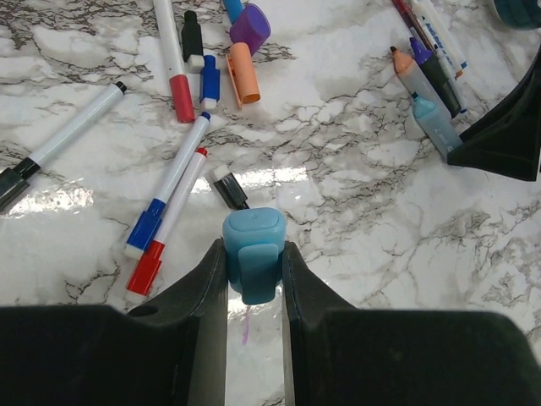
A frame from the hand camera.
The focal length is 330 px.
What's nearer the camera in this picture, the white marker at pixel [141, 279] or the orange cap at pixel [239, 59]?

white marker

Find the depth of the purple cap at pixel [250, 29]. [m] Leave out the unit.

0.235

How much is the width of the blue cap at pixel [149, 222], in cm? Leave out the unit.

1.3

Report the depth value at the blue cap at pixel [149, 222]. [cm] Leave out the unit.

20.9

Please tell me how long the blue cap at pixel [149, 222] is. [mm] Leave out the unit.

33

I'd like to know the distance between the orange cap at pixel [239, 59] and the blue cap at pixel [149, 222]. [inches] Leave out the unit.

5.1

